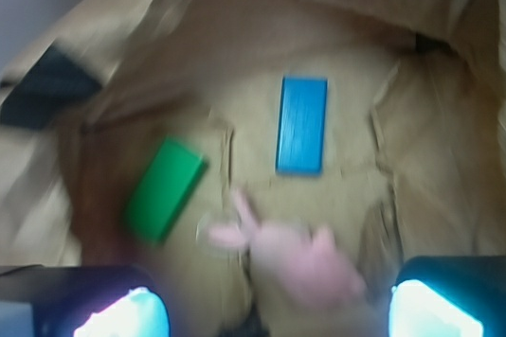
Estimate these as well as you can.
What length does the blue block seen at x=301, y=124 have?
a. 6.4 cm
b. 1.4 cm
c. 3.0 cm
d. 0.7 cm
a. 6.4 cm
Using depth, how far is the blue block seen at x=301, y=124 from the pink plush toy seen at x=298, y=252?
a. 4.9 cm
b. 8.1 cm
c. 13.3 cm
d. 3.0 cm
b. 8.1 cm
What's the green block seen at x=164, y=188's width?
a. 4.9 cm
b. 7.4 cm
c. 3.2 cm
c. 3.2 cm
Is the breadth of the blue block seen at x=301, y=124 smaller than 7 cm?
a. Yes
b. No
a. Yes
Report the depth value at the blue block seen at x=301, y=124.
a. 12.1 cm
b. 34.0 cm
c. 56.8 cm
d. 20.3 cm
d. 20.3 cm
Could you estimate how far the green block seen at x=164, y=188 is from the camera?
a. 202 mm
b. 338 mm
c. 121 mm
a. 202 mm
